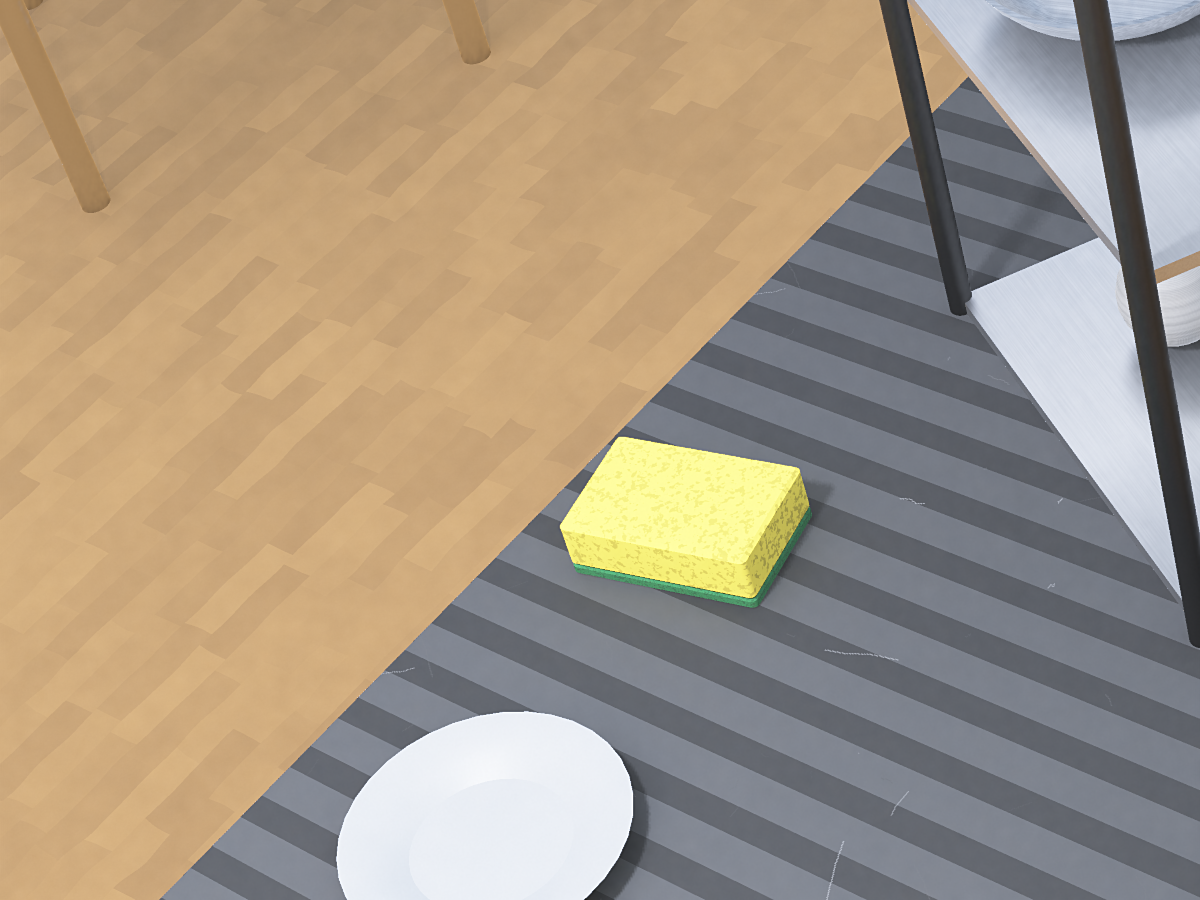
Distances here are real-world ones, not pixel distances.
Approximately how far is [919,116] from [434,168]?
136.8 centimetres

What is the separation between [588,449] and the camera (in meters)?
2.66

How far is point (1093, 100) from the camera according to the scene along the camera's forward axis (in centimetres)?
133.0

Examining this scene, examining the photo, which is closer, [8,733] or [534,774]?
[534,774]

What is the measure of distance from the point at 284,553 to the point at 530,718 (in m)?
1.09

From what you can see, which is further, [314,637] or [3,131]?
[3,131]

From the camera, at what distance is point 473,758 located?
5.208ft

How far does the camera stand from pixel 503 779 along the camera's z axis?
1581mm

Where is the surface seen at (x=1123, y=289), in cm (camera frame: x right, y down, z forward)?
(26.2, -8.0, 165.8)

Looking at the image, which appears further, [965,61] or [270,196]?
[270,196]

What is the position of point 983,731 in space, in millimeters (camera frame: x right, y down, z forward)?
(177, 130, 1535)

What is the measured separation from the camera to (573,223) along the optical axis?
2882 millimetres

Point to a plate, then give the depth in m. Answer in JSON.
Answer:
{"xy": [489, 814], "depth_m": 1.567}

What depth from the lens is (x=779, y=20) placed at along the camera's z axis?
3026 millimetres

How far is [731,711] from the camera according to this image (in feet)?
5.19

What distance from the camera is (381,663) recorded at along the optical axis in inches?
100.08

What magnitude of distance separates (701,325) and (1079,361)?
1.06 metres

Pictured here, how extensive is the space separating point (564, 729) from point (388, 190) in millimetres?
1461
